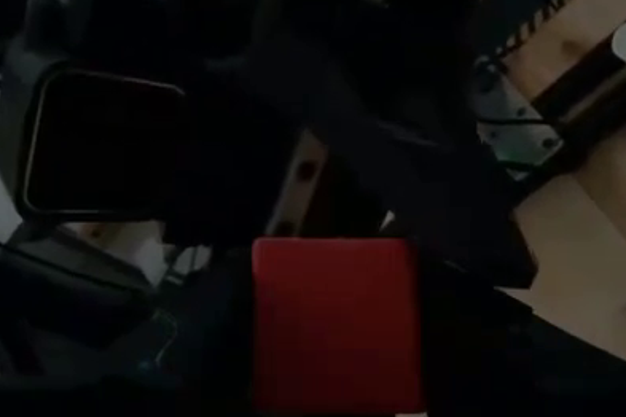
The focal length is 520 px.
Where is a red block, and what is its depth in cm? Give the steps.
Pixel: (335, 285)
Endpoints: (338, 239), (338, 413)
Span in the image = 413 - 239 = 174 px
Real span: about 3.0 cm
Distance from the camera = focal length * real span / span in the image = 520 * 3.0 / 174 = 9.0 cm
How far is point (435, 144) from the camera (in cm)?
10.7
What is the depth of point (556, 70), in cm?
49.4
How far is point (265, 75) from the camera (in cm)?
12.3
